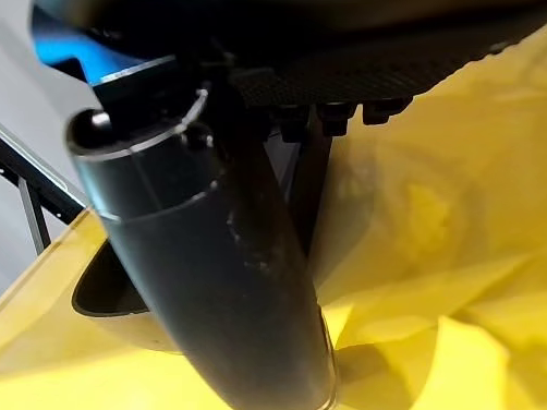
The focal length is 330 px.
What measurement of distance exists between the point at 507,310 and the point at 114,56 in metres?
0.127

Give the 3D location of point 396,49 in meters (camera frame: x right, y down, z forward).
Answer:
(0.021, -0.026, 0.056)

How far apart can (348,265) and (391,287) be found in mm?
29

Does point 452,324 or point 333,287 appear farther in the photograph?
point 333,287

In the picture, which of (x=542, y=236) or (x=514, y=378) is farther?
(x=542, y=236)

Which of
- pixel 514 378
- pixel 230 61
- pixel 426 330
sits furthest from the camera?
pixel 426 330

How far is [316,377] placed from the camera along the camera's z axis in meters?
0.075

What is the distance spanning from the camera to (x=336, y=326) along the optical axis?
13.7 centimetres

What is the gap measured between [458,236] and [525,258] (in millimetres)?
28

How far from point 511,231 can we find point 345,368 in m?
0.084

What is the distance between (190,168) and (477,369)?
0.104m

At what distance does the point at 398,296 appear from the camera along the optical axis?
5.15 inches

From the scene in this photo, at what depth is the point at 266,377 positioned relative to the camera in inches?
2.76

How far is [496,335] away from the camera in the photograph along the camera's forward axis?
9.8cm

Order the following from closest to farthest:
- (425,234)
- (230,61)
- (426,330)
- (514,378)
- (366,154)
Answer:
1. (230,61)
2. (514,378)
3. (426,330)
4. (425,234)
5. (366,154)

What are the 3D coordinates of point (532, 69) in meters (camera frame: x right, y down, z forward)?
(0.159, -0.084, 0.193)

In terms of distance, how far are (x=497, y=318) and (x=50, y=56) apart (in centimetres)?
13.4

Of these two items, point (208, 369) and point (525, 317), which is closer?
point (208, 369)

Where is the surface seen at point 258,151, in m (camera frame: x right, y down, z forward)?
(-0.003, -0.010, 0.061)

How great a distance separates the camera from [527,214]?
12.3 centimetres

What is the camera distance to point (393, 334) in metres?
0.119

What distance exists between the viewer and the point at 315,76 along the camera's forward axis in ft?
0.209

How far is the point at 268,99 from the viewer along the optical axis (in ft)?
0.230
